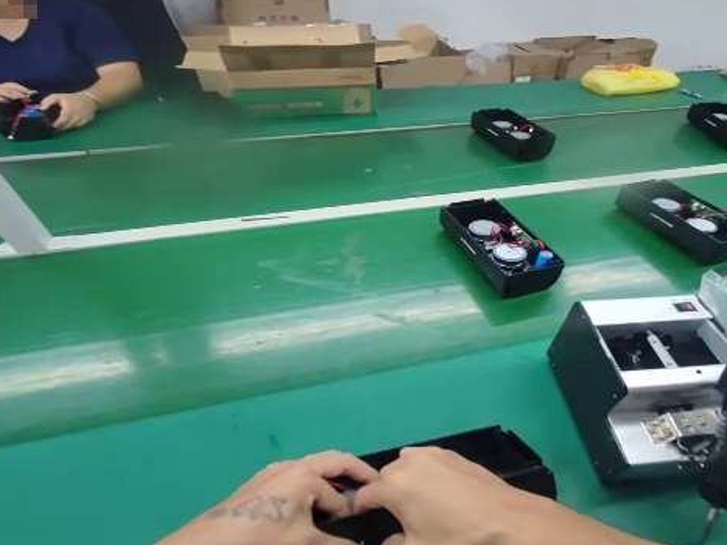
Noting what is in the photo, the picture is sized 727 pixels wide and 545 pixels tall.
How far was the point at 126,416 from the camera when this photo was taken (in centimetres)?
56.9

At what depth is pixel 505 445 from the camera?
43.7 centimetres

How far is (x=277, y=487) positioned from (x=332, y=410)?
0.190 meters

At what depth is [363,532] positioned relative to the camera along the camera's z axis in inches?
14.60

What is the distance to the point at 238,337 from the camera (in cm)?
65.3

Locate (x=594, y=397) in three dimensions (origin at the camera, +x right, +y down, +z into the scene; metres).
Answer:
(0.218, 0.154, 0.444)

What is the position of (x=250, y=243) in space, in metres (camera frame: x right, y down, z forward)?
(-0.171, -0.064, 0.796)

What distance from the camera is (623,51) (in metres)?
2.734

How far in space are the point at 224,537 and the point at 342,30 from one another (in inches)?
56.86

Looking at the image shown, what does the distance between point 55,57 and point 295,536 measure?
62.41 inches

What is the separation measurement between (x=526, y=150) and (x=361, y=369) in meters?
0.733

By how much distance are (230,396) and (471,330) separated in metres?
0.303

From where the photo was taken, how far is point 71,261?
0.795 meters

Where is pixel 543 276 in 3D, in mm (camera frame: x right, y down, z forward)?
(253, 6, 657)

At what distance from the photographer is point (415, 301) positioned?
0.686 m

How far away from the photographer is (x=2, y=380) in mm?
626

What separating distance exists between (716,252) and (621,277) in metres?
0.166

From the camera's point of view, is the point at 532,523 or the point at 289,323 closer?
the point at 532,523

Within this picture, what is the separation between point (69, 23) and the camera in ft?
4.428
